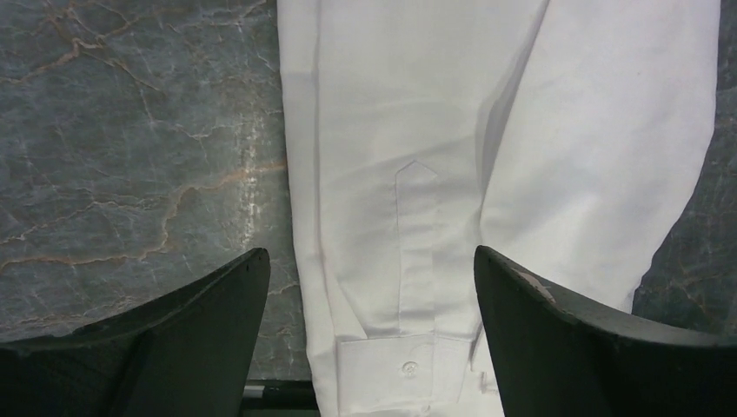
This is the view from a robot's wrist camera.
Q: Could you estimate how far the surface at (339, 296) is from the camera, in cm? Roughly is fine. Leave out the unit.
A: 26
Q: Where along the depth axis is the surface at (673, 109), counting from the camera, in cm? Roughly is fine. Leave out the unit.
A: 25
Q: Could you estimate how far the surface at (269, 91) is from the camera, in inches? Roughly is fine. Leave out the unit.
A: 9
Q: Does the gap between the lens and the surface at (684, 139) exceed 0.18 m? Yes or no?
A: yes
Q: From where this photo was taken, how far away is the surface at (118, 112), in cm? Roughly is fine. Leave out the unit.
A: 22
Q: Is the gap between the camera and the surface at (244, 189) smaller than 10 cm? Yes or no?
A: no
